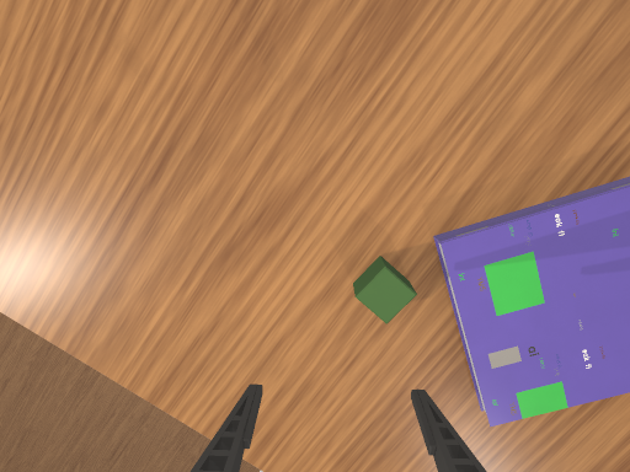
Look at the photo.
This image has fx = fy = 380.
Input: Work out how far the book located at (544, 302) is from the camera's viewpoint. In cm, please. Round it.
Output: 25 centimetres
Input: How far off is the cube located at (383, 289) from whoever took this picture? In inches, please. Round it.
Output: 10 inches
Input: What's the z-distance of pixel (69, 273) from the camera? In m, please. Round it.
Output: 0.28 metres
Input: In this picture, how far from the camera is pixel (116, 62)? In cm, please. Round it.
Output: 25 centimetres
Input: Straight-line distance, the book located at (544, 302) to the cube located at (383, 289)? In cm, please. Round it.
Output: 11 centimetres
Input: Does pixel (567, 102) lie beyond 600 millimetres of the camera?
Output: nope
